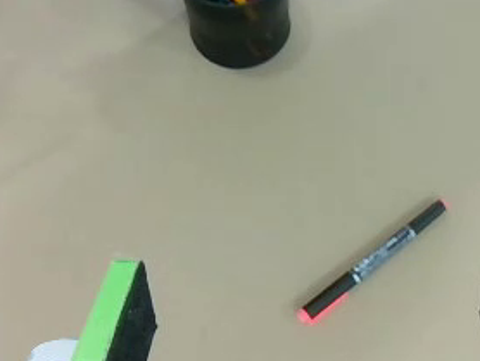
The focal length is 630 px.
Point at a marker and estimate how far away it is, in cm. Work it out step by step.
Pixel: (372, 263)
Opposite edges: (301, 319), (445, 205)
Size in the image = sqrt((445 - 301)**2 + (319 - 205)**2) = 184 px
Real size ~ 13.2 cm
Distance = focal length * real size / size in the image = 630 * 13.2 / 184 = 45.2 cm
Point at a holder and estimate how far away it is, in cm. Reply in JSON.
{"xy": [240, 21], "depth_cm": 43.2}
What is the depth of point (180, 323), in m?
0.416
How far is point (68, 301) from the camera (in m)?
0.417
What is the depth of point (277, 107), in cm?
48.1
